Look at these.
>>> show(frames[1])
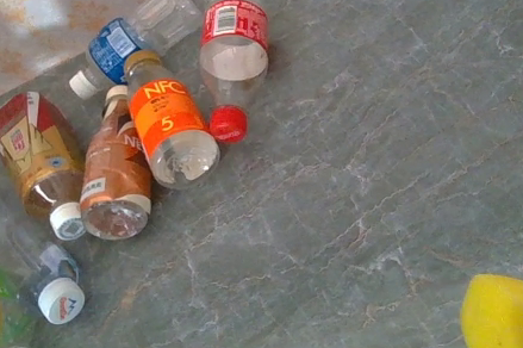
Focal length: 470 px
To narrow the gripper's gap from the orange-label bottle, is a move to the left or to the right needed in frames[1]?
left
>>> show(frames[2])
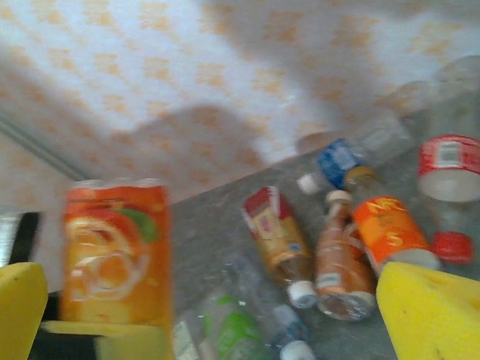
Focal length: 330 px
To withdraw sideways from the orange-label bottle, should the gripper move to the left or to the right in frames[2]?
left
